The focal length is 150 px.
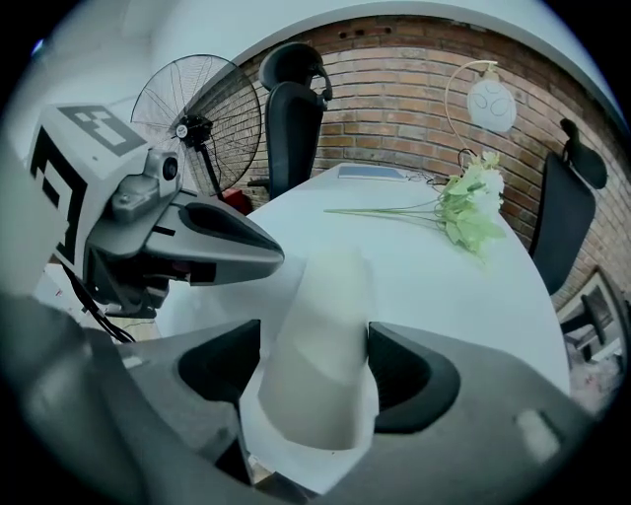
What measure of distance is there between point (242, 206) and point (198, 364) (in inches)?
55.74

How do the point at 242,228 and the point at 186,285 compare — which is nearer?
the point at 242,228

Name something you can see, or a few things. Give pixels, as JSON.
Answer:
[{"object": "case", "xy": [325, 325]}]

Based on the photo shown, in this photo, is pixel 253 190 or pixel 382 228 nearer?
pixel 382 228

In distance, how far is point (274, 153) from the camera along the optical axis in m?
0.304

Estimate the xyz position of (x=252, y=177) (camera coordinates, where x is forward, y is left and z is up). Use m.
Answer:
(1.069, 0.481, 0.578)

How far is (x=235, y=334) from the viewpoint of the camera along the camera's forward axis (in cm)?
6.1

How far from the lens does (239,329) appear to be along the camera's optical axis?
0.066 m

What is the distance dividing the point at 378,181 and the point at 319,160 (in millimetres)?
469

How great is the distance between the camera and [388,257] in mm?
181

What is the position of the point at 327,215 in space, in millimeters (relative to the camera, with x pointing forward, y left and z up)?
(270, -25, 64)

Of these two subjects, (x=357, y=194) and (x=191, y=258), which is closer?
(x=191, y=258)

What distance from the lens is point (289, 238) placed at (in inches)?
8.94

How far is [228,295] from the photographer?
15.4 centimetres

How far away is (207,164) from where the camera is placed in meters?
0.702

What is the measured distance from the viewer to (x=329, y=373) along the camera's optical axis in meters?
0.071

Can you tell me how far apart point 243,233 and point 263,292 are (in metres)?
0.068

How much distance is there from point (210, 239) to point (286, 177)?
1.114ft
